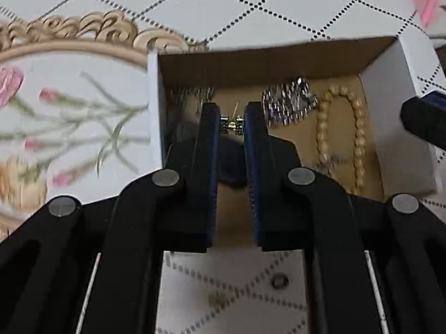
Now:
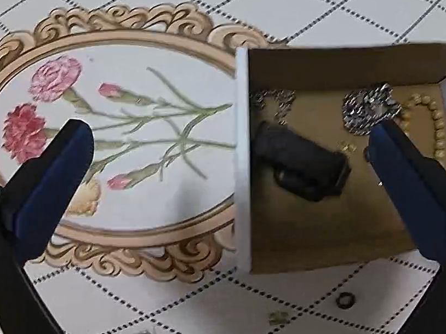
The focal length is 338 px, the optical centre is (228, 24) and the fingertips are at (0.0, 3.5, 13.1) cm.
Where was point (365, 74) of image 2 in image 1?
[282, 70]
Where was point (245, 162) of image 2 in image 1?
[159, 157]
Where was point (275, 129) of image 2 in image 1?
[192, 125]
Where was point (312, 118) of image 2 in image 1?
[233, 113]
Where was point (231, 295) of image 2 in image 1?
[170, 279]
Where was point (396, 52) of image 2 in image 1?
[301, 50]
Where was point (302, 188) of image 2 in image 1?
[225, 178]
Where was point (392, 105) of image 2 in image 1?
[309, 98]
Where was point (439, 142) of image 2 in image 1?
[359, 130]
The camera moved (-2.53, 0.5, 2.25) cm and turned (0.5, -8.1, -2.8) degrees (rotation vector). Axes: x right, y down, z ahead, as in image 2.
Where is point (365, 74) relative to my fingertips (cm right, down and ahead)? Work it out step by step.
Same point in image 1: (282, 70)
Lens distortion: too large to triangulate
Depth by eye ≈ 21.7 cm
Right of the camera ≈ 9.4 cm
Down from the camera ≈ 3.5 cm
Offset = (right, down, depth) - fingertips = (9.4, 3.5, 21.7) - (0.0, 3.5, 13.1) = (9.4, 0.0, 8.6) cm
Between the fingers? no
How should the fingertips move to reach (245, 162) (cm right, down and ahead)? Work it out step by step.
Same point in image 1: (159, 157)
Lens distortion: too large to triangulate
Depth by eye ≈ 15.1 cm
Right of the camera ≈ 0.8 cm
Down from the camera ≈ 6.6 cm
Offset = (right, down, depth) - fingertips = (0.8, 6.6, 15.1) - (0.0, 3.5, 13.1) = (0.8, 3.1, 2.0) cm
Between the fingers? no
